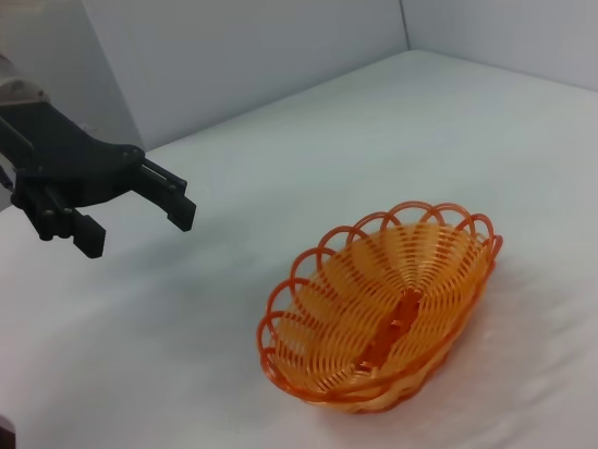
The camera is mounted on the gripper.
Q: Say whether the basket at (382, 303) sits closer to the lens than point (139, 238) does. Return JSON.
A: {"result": true}
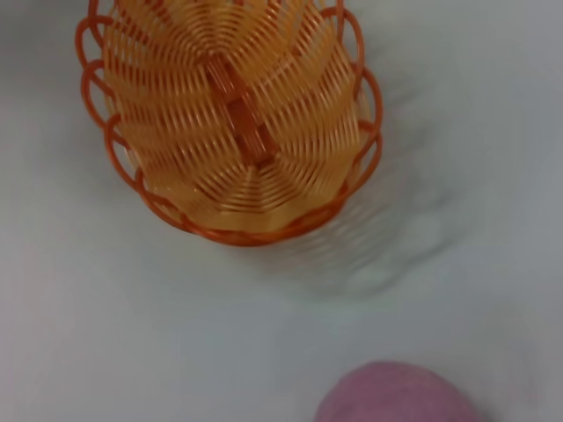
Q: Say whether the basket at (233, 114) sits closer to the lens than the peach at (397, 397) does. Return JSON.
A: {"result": false}
